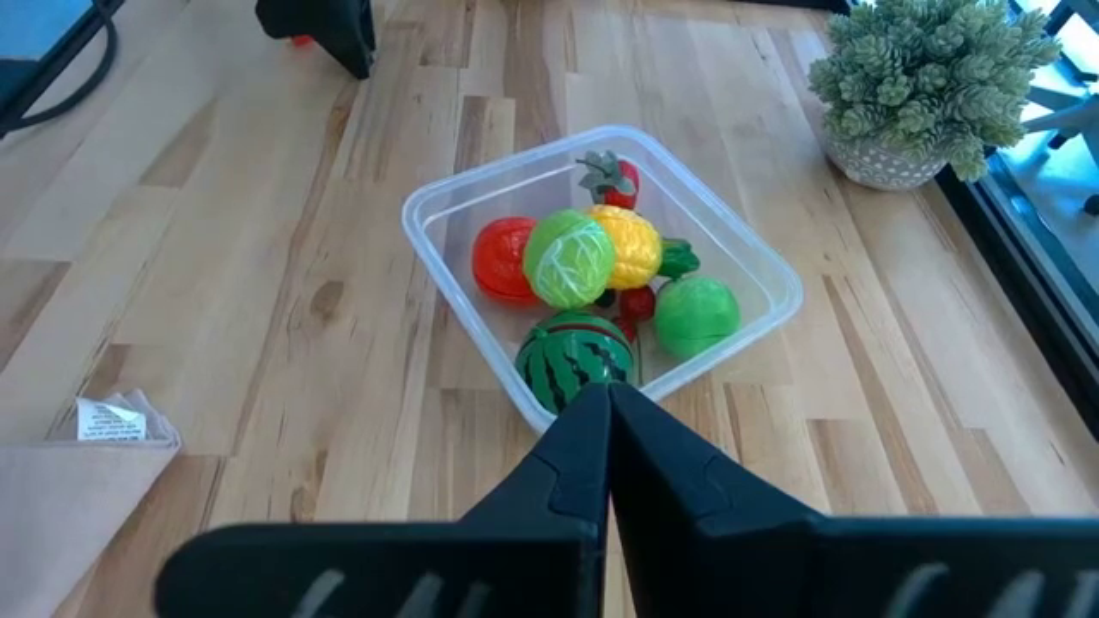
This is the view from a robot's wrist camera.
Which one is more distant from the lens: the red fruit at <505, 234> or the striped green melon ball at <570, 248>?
The red fruit is further away.
